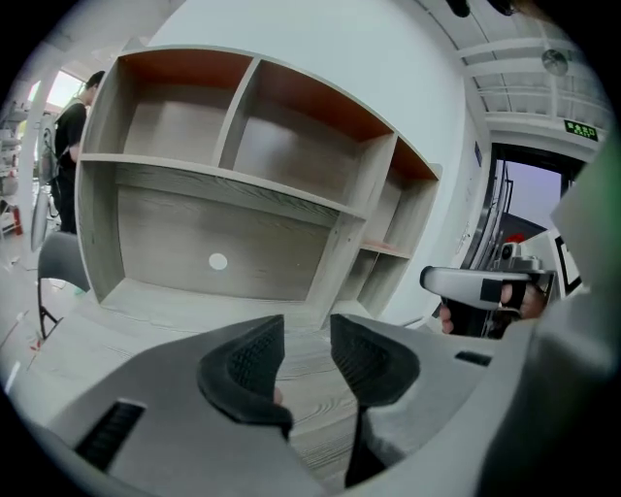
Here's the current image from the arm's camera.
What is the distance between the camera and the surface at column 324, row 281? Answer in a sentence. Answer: From the viewpoint of this photo, the surface at column 324, row 281 is 42.7 centimeters away.
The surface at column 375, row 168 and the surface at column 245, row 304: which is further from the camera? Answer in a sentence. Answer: For the surface at column 375, row 168 versus the surface at column 245, row 304, the deeper object is the surface at column 245, row 304.
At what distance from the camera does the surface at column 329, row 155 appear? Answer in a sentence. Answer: From the viewpoint of this photo, the surface at column 329, row 155 is 35.5 centimeters away.
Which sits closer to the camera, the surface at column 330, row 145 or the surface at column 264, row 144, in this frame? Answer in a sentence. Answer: Between the surface at column 330, row 145 and the surface at column 264, row 144, the one closer to the camera is the surface at column 264, row 144.
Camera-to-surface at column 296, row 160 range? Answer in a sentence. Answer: The depth at the surface at column 296, row 160 is 33.3 centimeters.
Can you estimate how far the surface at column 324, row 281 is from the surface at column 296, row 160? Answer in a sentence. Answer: The vector from the surface at column 296, row 160 to the surface at column 324, row 281 has a length of 34.0 centimeters.
